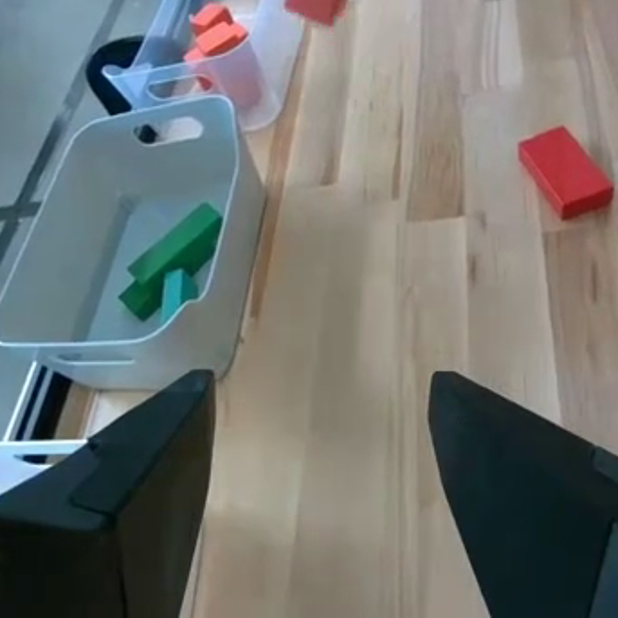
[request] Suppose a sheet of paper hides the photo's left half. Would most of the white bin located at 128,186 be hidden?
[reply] yes
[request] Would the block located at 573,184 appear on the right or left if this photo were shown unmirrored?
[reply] right
